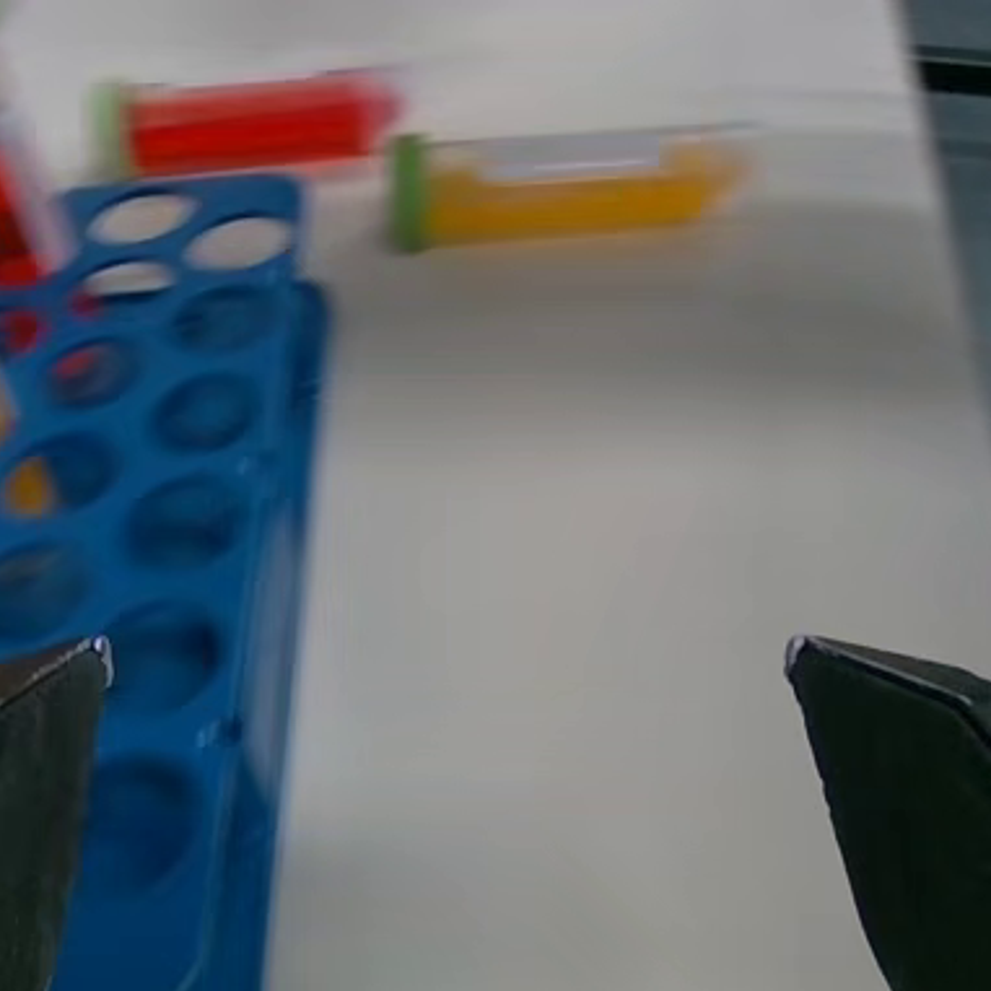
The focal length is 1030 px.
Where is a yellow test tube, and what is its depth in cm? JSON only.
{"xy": [613, 180], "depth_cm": 32.6}
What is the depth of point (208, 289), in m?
0.281
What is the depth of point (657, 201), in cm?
33.0
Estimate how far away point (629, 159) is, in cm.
32.5
